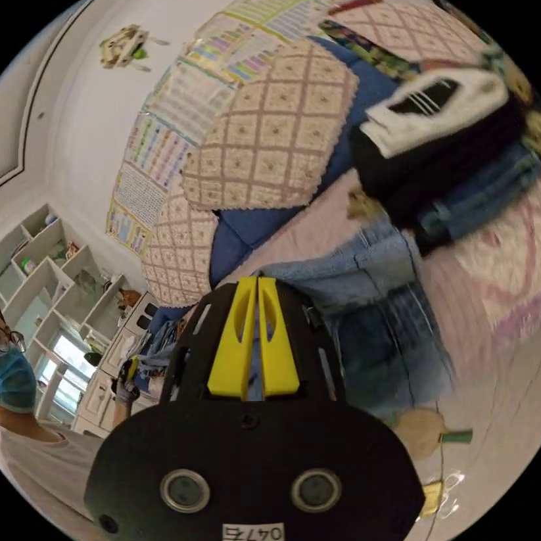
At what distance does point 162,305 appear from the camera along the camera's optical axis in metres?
1.835

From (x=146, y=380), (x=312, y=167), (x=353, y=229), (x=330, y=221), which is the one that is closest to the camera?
(x=353, y=229)

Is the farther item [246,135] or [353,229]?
[246,135]

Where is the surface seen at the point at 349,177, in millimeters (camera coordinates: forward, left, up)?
(764, -369, 437)

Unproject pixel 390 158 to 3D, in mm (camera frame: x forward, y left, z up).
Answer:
(268, -226, 212)

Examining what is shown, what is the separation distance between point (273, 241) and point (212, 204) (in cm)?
51.3

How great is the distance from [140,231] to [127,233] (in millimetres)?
274

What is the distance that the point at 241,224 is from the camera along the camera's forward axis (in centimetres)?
117.2

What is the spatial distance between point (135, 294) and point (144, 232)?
104.3cm

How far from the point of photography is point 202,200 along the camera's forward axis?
119.6 centimetres

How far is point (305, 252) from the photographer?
0.712 metres

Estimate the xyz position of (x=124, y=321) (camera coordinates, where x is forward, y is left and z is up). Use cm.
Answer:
(198.7, 198.7, -67.0)

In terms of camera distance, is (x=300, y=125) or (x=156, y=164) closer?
(x=300, y=125)

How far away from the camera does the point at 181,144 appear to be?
1.373 m

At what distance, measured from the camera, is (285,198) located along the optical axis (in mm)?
942

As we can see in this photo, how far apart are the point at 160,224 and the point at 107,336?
208.4cm

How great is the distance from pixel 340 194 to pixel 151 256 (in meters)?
1.757

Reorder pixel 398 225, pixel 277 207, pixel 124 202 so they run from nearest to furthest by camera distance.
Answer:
pixel 398 225
pixel 277 207
pixel 124 202

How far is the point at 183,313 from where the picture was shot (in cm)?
180.6

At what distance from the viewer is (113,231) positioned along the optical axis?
2081mm

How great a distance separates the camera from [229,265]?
1335 mm

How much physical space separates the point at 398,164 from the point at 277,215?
2.634ft

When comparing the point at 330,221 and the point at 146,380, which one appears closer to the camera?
the point at 330,221
